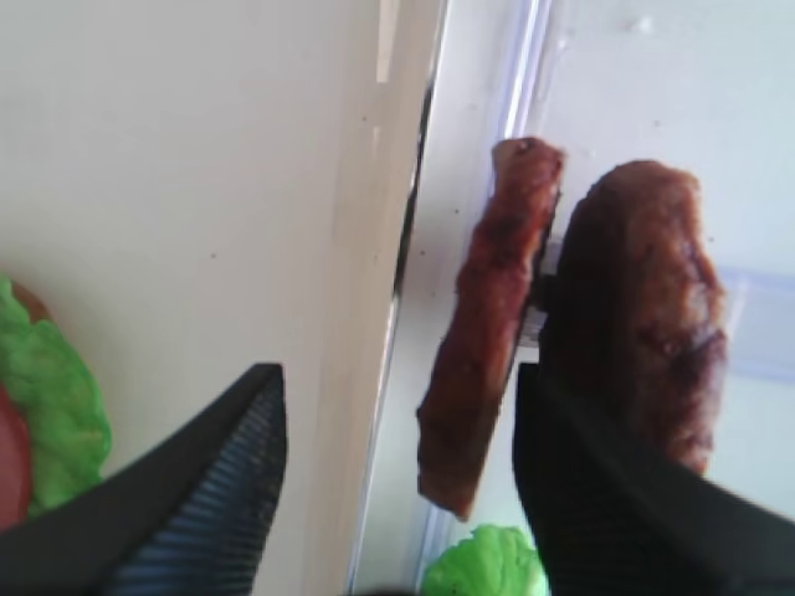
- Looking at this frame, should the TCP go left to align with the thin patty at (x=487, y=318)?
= no
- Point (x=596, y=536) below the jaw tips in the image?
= yes
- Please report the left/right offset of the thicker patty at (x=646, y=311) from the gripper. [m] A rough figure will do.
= 0.04 right
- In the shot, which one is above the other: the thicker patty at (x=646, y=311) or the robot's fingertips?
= the thicker patty at (x=646, y=311)
